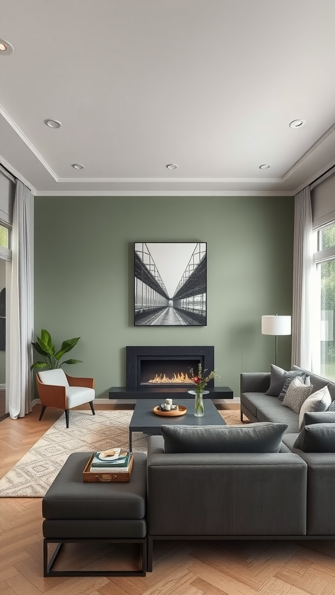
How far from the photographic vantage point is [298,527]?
2.18m

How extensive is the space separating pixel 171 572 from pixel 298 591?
641mm

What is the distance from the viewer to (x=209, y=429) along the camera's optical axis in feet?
7.68

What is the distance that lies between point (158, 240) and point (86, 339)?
1.78 m

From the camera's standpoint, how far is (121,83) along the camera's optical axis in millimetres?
3207

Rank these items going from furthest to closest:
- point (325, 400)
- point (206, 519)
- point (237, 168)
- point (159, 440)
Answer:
1. point (237, 168)
2. point (325, 400)
3. point (159, 440)
4. point (206, 519)

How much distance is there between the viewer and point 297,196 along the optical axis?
5.89 metres

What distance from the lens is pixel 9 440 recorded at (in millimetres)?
4324

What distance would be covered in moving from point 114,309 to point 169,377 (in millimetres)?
1300

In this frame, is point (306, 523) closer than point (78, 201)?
Yes

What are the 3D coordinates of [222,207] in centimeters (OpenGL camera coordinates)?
(81, 133, -602)

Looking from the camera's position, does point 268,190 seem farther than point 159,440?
Yes

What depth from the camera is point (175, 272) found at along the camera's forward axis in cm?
595

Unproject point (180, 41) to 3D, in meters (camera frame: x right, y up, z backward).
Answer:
(0.09, 1.70, -2.70)

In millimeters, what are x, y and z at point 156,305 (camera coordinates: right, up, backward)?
(-165, -114, -5953)

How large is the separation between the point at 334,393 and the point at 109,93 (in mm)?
3131

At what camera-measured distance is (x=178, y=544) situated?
94.7 inches

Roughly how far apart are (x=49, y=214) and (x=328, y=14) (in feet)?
14.7

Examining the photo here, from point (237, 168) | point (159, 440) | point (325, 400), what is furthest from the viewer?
point (237, 168)

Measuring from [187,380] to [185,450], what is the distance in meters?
3.74

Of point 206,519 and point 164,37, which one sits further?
point 164,37

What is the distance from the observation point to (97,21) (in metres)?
2.50

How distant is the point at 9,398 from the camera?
17.2 feet
